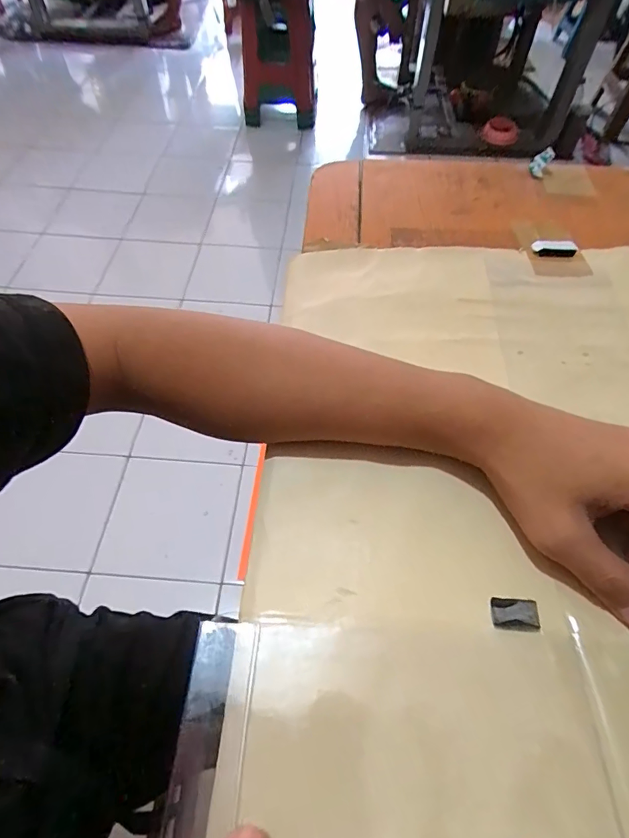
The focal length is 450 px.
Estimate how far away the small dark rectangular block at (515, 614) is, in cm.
21.7
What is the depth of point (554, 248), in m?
0.371
